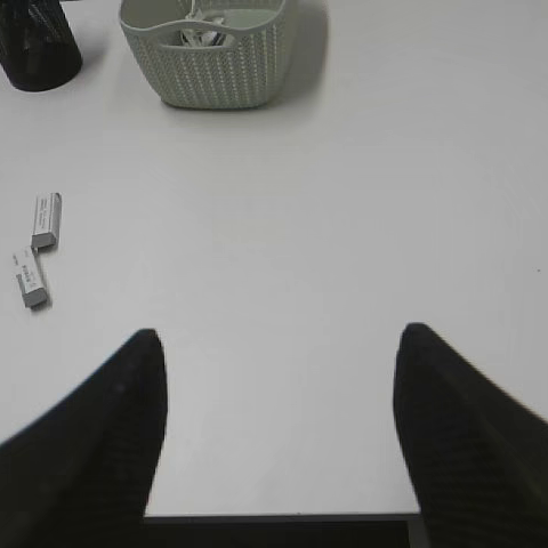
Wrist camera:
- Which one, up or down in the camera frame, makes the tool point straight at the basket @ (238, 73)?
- up
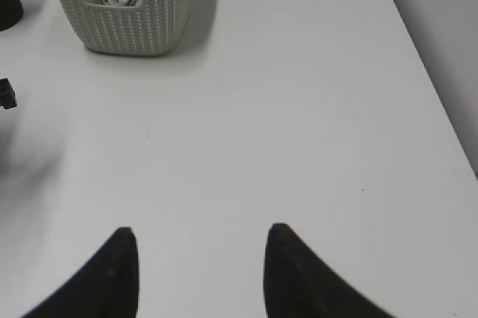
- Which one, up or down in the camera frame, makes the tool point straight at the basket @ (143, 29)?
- up
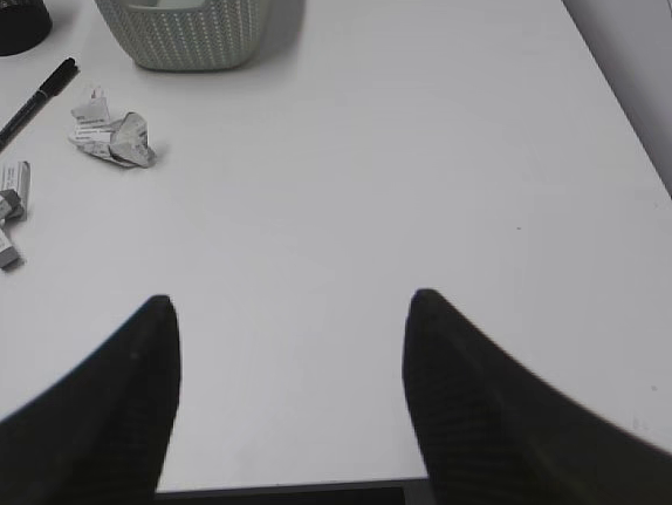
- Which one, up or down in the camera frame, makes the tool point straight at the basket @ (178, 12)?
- up
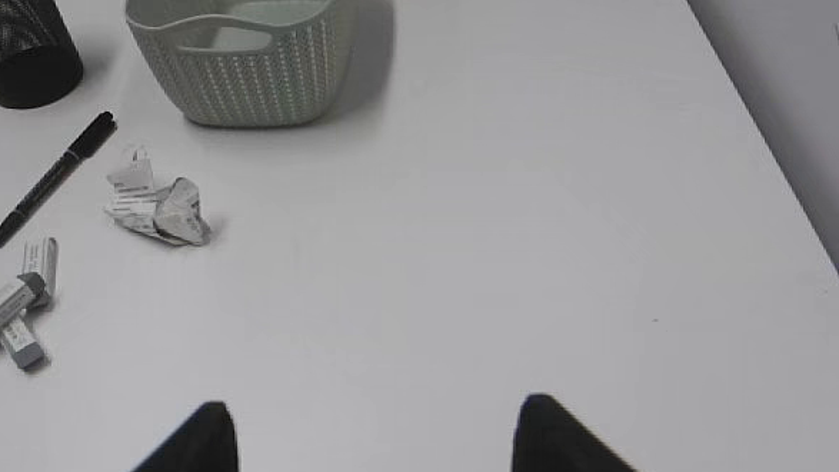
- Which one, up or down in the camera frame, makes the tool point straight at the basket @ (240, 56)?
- up
